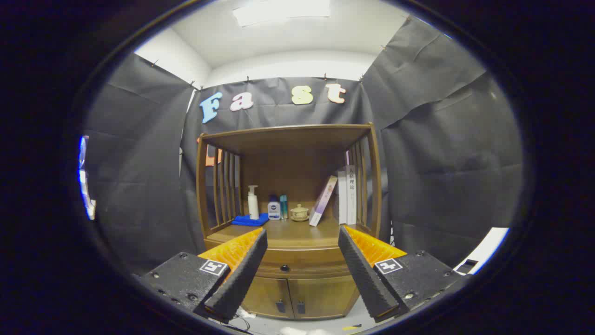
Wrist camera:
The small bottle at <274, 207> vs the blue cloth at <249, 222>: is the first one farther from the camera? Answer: yep
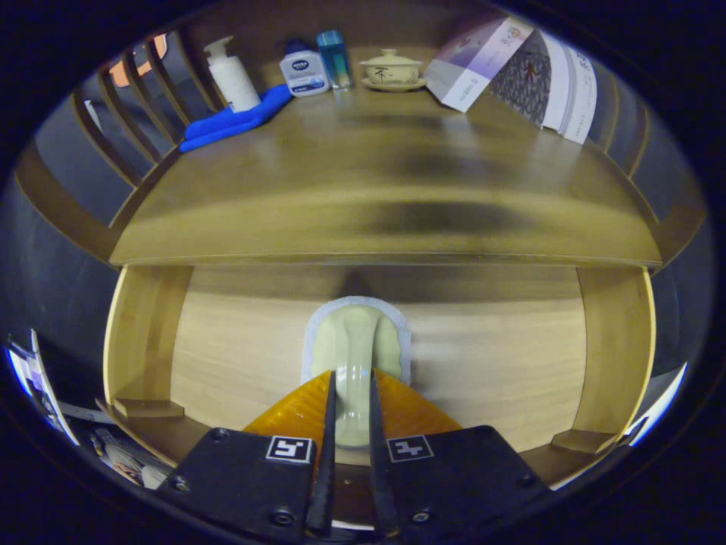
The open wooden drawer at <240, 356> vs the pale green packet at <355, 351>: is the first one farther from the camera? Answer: yep
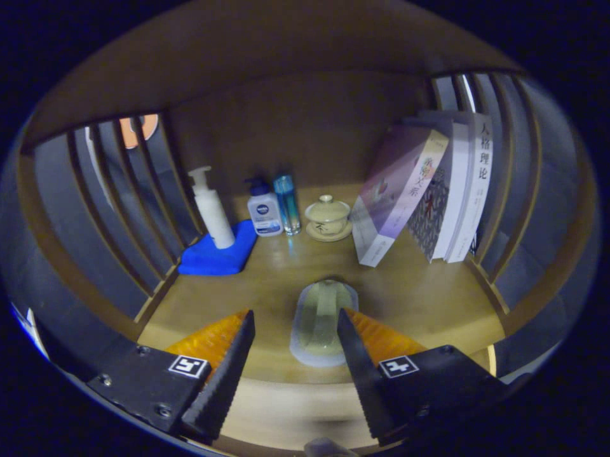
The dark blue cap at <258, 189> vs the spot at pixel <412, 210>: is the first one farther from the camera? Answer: yep
